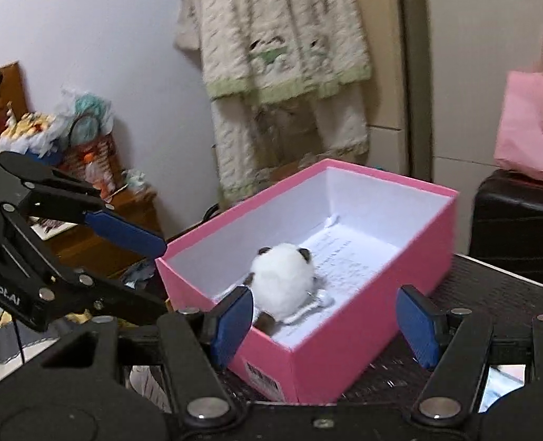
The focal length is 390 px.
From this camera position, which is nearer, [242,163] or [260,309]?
[260,309]

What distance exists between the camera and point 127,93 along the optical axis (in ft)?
4.871

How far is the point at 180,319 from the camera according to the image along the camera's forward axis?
0.103m

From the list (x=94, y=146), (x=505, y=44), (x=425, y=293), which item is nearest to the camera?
(x=425, y=293)

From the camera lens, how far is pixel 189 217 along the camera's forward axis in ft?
6.028

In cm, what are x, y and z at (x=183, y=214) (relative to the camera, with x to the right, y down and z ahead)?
(-41.6, -2.4, 181.6)

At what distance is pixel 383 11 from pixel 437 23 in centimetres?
26.0

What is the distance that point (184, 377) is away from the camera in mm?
70

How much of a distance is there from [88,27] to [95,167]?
0.594 metres

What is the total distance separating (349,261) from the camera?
522 mm

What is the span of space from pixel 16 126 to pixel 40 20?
42.4 centimetres

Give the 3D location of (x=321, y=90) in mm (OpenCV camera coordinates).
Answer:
(154, -418, 1213)

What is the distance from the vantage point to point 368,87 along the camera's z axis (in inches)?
53.39

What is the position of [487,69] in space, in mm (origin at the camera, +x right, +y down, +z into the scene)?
(598, -428, 926)

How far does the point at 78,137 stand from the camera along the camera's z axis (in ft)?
4.280

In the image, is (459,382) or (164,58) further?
(164,58)

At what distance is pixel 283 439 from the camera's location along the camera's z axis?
54mm

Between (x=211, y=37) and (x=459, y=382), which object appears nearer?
(x=459, y=382)

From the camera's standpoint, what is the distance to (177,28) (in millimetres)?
1504

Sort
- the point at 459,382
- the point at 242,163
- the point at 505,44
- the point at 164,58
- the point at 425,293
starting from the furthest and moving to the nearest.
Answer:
the point at 164,58, the point at 242,163, the point at 505,44, the point at 425,293, the point at 459,382

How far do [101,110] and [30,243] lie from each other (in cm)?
135.8

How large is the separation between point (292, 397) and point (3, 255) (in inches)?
9.52

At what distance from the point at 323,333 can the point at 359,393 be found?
0.102m
